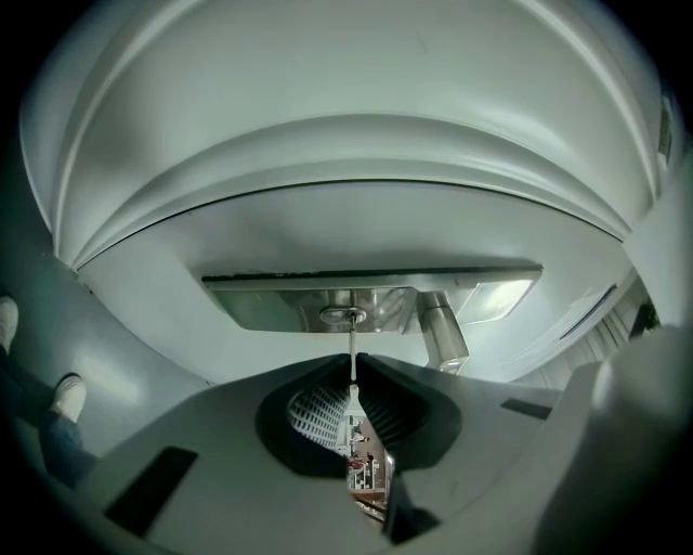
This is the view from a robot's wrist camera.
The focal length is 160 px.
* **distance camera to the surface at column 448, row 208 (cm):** 8
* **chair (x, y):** not in frame
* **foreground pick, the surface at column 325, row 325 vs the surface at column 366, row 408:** surface at column 366, row 408
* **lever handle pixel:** column 444, row 333
